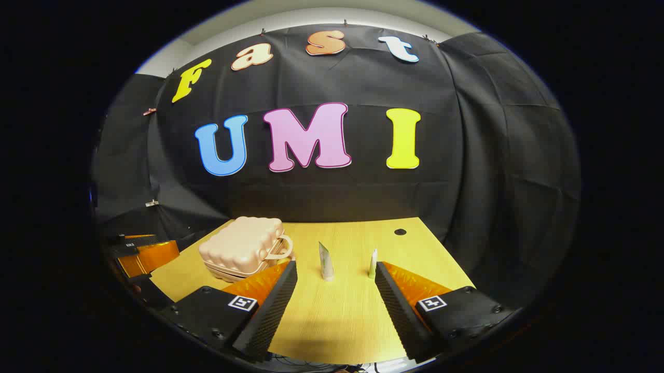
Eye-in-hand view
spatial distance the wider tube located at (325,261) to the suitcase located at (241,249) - 241 mm
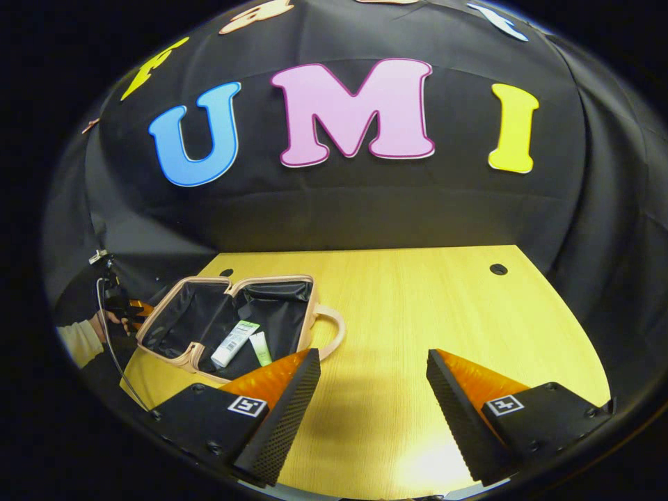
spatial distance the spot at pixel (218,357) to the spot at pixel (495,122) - 868 mm
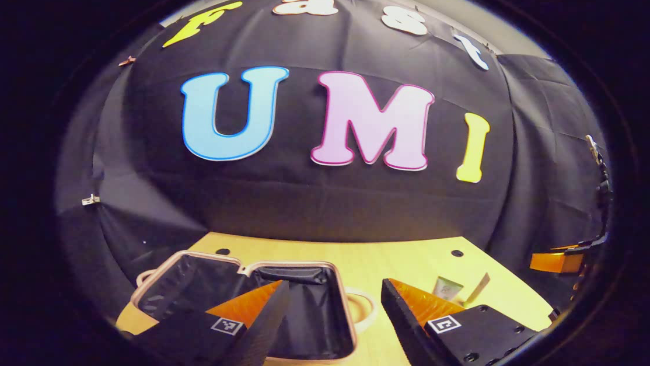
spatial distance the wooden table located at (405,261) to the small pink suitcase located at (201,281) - 603 mm
